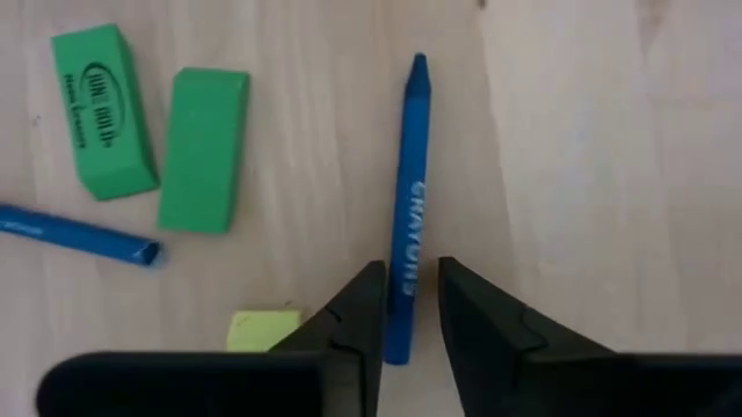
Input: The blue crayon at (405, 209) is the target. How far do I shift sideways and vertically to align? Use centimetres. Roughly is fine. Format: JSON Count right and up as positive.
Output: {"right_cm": 0, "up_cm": 2}
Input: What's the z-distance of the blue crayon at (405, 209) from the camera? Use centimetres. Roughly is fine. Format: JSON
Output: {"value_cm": 10}
